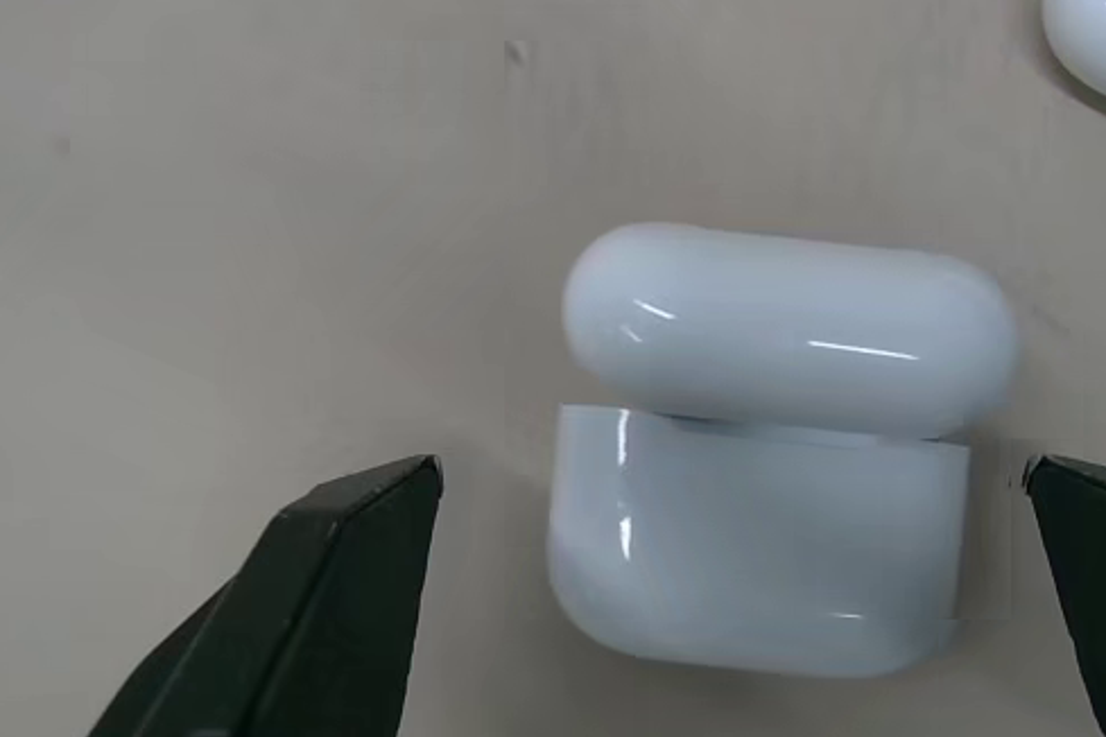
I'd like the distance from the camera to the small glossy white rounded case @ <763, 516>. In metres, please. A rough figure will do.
The camera is 0.10 m from the small glossy white rounded case @ <763, 516>.

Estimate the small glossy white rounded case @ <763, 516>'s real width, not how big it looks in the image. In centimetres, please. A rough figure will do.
My estimate is 5 cm.

